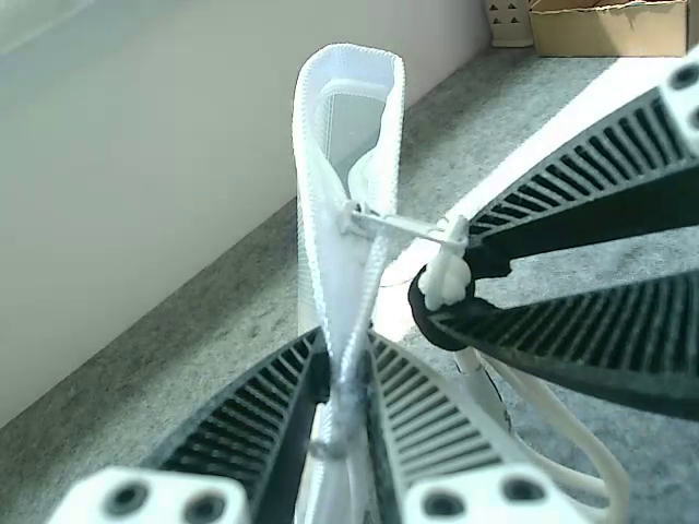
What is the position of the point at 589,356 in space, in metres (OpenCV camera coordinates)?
(0.043, 0.017, 0.090)

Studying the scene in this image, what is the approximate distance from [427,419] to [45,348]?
45.4 centimetres

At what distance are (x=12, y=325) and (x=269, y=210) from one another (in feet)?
0.812

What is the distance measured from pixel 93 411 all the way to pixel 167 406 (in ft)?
0.247

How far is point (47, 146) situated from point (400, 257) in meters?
0.284

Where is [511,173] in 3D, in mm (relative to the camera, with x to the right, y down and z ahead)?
(128, -72, 391)

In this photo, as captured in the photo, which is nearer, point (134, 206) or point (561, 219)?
point (561, 219)

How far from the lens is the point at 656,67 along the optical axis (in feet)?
1.349

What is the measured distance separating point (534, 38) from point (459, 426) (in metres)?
0.531

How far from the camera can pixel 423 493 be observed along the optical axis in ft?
0.239

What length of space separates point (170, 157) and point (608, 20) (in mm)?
412

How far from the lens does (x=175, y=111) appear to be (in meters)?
0.425

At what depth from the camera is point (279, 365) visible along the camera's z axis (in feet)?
0.388

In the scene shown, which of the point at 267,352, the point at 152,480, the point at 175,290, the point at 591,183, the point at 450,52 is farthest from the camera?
the point at 450,52

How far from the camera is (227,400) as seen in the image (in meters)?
0.104

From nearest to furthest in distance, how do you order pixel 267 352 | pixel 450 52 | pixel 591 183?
pixel 591 183 → pixel 267 352 → pixel 450 52

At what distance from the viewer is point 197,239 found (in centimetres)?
48.2

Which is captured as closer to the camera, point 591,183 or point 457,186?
point 591,183

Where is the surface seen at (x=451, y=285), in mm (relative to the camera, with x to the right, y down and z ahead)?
(26, 6, 127)

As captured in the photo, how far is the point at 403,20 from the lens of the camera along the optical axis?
20.31 inches

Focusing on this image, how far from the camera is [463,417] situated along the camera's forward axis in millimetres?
92

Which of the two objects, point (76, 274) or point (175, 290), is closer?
point (76, 274)

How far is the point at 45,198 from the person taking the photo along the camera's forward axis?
39.5 centimetres
